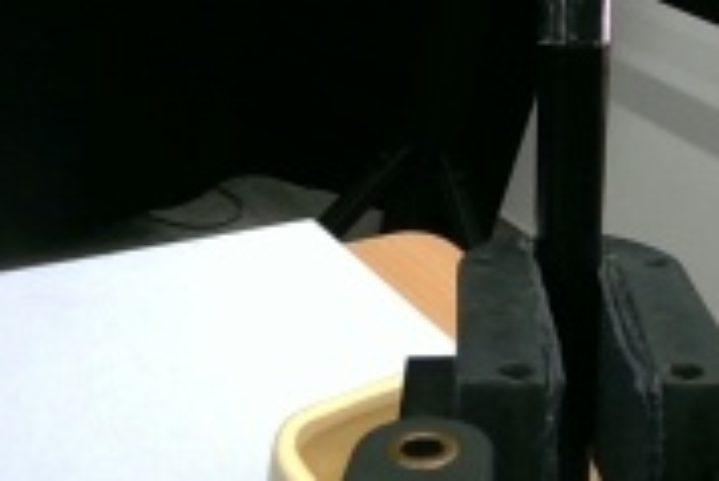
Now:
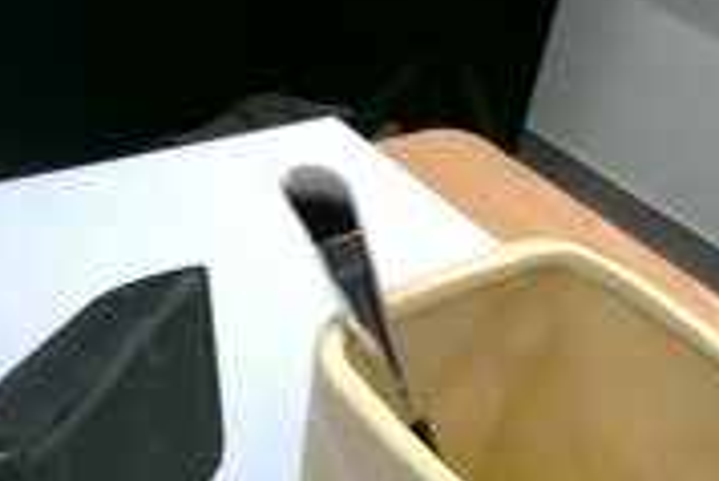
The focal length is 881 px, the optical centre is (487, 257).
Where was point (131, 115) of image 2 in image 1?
[121, 193]
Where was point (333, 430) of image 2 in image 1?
out of view
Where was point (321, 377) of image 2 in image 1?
[276, 469]
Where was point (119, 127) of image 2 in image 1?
[108, 204]
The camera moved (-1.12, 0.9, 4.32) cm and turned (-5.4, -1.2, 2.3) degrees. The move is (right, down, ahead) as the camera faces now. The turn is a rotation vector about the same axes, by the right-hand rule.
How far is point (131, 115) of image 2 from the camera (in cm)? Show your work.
Match in image 1: (121, 193)
Lens distortion: small
Without the rotation = (121, 193) rotated by (5.4, 1.2, -2.3) degrees = (135, 124)
Shift in y = 124 − 115 = 9 px, too small to triangulate
Depth ≈ 138.3 cm
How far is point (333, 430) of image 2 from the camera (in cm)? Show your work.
Match in image 1: out of view, so can't triangulate
Depth ≈ 16.4 cm
